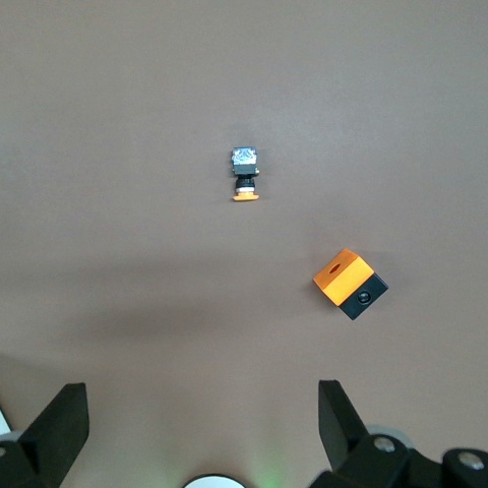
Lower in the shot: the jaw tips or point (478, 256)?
the jaw tips

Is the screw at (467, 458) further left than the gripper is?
no

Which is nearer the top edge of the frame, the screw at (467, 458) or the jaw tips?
the jaw tips

